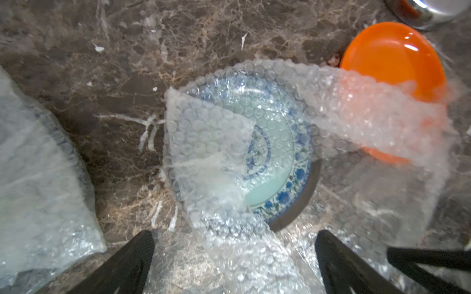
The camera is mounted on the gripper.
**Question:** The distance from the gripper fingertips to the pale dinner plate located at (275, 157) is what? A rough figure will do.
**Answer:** 99mm from the fingertips.

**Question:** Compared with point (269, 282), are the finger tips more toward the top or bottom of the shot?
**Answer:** The finger tips are closer to the top edge than point (269, 282).

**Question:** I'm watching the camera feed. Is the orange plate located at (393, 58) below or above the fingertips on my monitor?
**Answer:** In the picture, the orange plate located at (393, 58) is above the fingertips.

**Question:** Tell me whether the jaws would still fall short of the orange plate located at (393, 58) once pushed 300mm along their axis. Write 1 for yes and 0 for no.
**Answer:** 0

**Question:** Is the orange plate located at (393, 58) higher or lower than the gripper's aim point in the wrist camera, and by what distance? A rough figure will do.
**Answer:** Roughly 88mm up.

